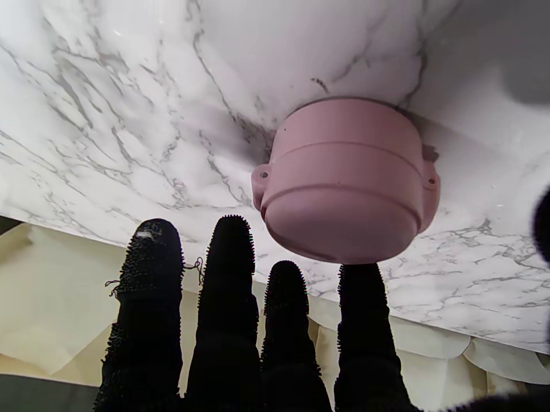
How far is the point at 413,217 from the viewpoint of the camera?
0.102m

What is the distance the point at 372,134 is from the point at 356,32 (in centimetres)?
3.1

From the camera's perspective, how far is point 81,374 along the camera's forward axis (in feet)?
1.294

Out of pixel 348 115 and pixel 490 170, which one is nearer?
pixel 348 115

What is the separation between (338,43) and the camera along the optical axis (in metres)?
0.098

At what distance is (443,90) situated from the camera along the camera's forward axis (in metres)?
0.105

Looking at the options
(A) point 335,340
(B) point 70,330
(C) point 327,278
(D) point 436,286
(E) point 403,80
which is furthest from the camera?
(A) point 335,340

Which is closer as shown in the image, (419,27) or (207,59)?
(419,27)

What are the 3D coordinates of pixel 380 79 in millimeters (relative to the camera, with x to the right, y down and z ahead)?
(36, -43, 106)

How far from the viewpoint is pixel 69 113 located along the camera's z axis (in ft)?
0.521

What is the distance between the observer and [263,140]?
149 millimetres

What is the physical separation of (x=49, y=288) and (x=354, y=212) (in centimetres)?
44.7

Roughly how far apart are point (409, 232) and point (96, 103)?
0.147 metres

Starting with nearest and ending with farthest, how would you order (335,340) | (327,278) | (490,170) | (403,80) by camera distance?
(403,80), (490,170), (327,278), (335,340)

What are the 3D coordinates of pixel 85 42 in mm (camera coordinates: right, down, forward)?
(-69, -60, 117)

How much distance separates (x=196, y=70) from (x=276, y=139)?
4.0cm

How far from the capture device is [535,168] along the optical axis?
13.0 centimetres

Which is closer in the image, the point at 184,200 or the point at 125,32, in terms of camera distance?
the point at 125,32

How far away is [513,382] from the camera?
2.322ft

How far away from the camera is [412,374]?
24.35 inches

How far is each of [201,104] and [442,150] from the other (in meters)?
0.105

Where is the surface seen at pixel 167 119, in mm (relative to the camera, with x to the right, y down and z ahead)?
(-50, -40, 148)

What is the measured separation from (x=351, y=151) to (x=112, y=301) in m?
0.440
